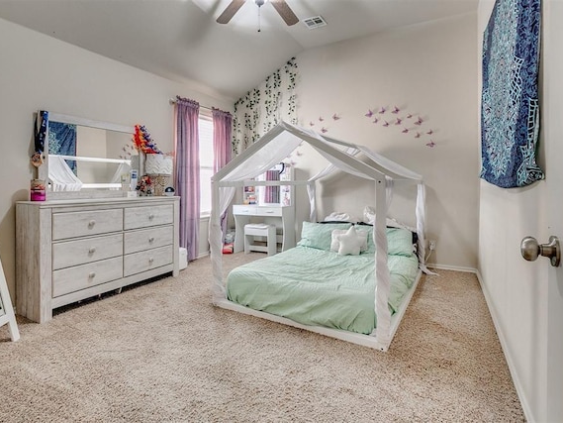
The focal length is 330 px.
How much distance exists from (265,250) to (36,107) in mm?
3272

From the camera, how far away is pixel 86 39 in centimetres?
314

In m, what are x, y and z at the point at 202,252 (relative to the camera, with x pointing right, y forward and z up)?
(-1.19, 4.89, -0.61)

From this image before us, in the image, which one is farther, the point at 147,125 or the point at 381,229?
the point at 147,125

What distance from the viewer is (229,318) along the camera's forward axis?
2626mm

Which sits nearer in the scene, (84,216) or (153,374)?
(153,374)

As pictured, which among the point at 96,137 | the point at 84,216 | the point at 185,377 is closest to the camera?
the point at 185,377

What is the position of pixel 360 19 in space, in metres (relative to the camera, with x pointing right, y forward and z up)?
(0.97, 4.00, 2.35)

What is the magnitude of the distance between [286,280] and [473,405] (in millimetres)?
1417

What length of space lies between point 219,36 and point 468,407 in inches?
164

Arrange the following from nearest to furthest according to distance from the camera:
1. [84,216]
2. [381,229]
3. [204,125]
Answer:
[381,229], [84,216], [204,125]

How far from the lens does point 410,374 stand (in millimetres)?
1859

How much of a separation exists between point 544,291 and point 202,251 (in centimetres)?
425

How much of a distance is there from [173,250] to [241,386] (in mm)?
2351

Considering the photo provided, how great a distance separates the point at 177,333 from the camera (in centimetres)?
237

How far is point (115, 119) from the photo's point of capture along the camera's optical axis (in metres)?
3.58

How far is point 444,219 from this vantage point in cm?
412

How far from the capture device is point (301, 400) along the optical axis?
1.65m

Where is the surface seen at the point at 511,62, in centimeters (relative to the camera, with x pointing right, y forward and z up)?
(108, 154, 70)

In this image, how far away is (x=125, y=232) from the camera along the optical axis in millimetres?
3218

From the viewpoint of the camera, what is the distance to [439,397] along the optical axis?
1.66 metres

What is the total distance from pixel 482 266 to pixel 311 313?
2.17 metres
